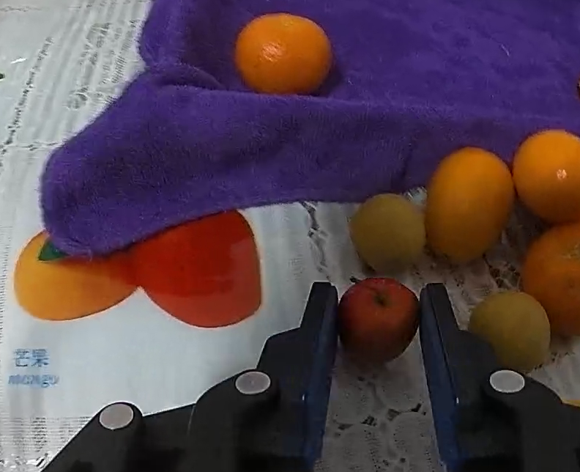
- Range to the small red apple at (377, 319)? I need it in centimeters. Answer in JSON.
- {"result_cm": 11.6}
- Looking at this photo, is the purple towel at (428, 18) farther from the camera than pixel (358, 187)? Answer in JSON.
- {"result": true}
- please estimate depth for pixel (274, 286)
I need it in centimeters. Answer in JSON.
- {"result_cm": 14.3}
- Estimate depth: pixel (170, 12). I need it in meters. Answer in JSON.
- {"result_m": 0.177}
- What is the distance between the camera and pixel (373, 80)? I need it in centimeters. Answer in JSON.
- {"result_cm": 20.3}
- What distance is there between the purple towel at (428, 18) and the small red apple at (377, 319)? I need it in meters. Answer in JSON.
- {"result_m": 0.217}
